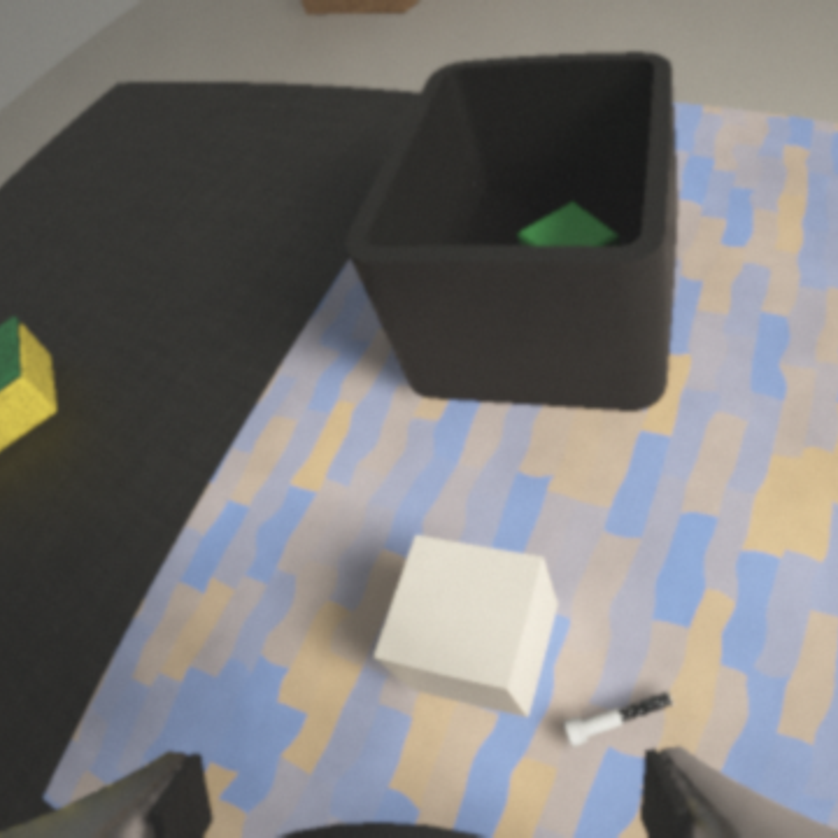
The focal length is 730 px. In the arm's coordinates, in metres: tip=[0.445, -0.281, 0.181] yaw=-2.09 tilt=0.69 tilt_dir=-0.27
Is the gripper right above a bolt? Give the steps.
Bolt: pixel (613, 718)
Where the gripper would land if lowered straight down: (514, 826)
Gap right in the image: about 0.034 m
Gap up in the image: about 0.032 m
Image right, in the arm's axes = (cos(yaw), sin(yaw)) = (cos(-2.09), sin(-2.09)) = (-0.496, -0.868)
Image up, in the arm's axes = (-sin(yaw), cos(yaw)) = (0.868, -0.496)
Move = gap right * image right + gap up * image up = 0.034 * (-0.496, -0.868) + 0.032 * (0.868, -0.496) = (0.011, -0.045) m
Goal = tip + move = (0.445, -0.281) + (0.011, -0.045) = (0.456, -0.326) m
Length of the move = sqrt(0.011^2 + (-0.045)^2) = 0.046 m
Lined up (within 0.02 m)? 0.046 >= 0.02, so no
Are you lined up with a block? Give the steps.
Block: pixel (469, 625)
Where the gripper would land if lowered straight down: (514, 826)
Gap right in the image: about -0.005 m
Gap up in the image: about 0.058 m
Image right, in the arm's axes = (cos(yaw), sin(yaw)) = (cos(-2.09), sin(-2.09)) = (-0.496, -0.868)
Image up, in the arm's axes = (-sin(yaw), cos(yaw)) = (0.868, -0.496)
Move = gap right * image right + gap up * image up = -0.005 * (-0.496, -0.868) + 0.058 * (0.868, -0.496) = (0.053, -0.024) m
Goal = tip + move = (0.445, -0.281) + (0.053, -0.024) = (0.498, -0.305) m
Length of the move = sqrt(0.053^2 + (-0.024)^2) = 0.058 m
Lined up (within 0.02 m)? 0.058 >= 0.02, so no
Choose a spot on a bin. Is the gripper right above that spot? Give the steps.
Bin: pixel (501, 180)
Where the gripper would land if lowered straight down: (514, 826)
Gap right in the image: about 0.016 m
Gap up in the image: about 0.311 m
Image right, in the arm's axes = (cos(yaw), sin(yaw)) = (cos(-2.09), sin(-2.09)) = (-0.496, -0.868)
Image up, in the arm's axes = (-sin(yaw), cos(yaw)) = (0.868, -0.496)
Move = gap right * image right + gap up * image up = 0.016 * (-0.496, -0.868) + 0.311 * (0.868, -0.496) = (0.262, -0.168) m
Goal = tip + move = (0.445, -0.281) + (0.262, -0.168) = (0.707, -0.449) m
Length of the move = sqrt(0.262^2 + (-0.168)^2) = 0.311 m
Lined up (within 0.02 m)? 0.311 >= 0.02, so no
